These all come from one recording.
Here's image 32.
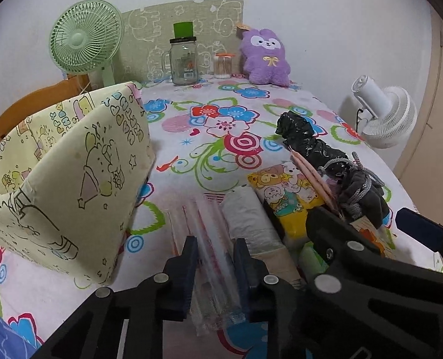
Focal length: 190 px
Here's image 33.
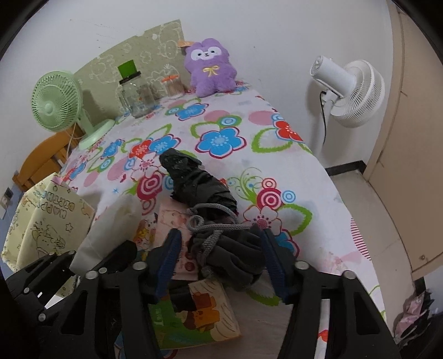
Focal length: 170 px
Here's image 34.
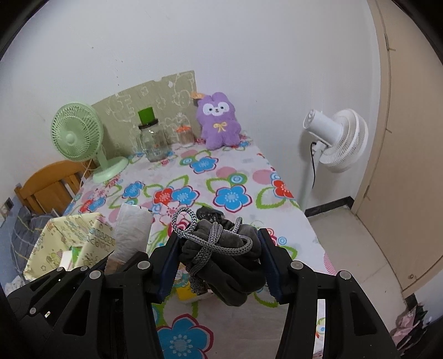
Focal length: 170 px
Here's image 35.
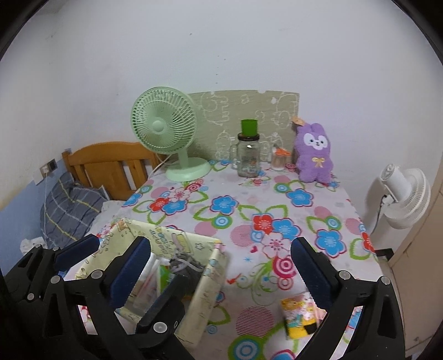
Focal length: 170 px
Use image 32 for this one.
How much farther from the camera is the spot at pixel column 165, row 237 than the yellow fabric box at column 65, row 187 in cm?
From the camera, the spot at pixel column 165, row 237 is more distant than the yellow fabric box at column 65, row 187 by 7.0 cm.
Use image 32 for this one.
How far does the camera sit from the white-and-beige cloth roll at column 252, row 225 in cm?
In camera coordinates, the white-and-beige cloth roll at column 252, row 225 has a depth of 13.0 cm.
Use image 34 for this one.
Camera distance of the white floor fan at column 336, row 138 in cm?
The white floor fan at column 336, row 138 is at a depth of 53.2 cm.
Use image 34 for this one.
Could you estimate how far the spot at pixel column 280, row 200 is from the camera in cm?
The spot at pixel column 280, row 200 is at a depth of 33.0 cm.
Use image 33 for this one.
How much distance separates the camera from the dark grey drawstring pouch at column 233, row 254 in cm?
The dark grey drawstring pouch at column 233, row 254 is at a depth of 11.6 cm.
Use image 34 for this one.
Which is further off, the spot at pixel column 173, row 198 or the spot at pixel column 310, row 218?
As for the spot at pixel column 173, row 198 and the spot at pixel column 310, row 218, the farther away is the spot at pixel column 310, row 218.
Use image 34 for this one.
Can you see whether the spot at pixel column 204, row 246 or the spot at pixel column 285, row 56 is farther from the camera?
Checking the spot at pixel column 204, row 246 against the spot at pixel column 285, row 56, the farther from the camera turns out to be the spot at pixel column 285, row 56.
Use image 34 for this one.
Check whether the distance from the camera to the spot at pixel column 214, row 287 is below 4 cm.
no
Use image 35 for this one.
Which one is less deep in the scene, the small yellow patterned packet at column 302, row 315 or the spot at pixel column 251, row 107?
Out of the small yellow patterned packet at column 302, row 315 and the spot at pixel column 251, row 107, closest to the camera is the small yellow patterned packet at column 302, row 315.
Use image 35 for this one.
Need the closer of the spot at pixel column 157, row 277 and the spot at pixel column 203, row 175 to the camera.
Of the spot at pixel column 157, row 277 and the spot at pixel column 203, row 175, nearest the camera position is the spot at pixel column 157, row 277.
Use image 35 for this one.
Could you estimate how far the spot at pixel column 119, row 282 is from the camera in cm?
The distance between the lens and the spot at pixel column 119, row 282 is 6.5 cm.
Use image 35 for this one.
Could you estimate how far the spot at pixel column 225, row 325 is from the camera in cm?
Seen from the camera, the spot at pixel column 225, row 325 lies at a depth of 19.9 cm.
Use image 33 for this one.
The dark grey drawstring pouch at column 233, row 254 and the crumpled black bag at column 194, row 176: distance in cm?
The distance from the dark grey drawstring pouch at column 233, row 254 to the crumpled black bag at column 194, row 176 is 9.6 cm.
